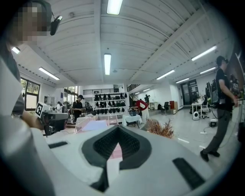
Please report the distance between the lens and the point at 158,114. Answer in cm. 422
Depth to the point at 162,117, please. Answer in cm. 328
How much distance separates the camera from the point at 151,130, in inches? 14
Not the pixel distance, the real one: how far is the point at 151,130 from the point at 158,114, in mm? 5051
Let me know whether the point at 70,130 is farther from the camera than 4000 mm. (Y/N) N
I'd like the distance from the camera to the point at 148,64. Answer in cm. 211
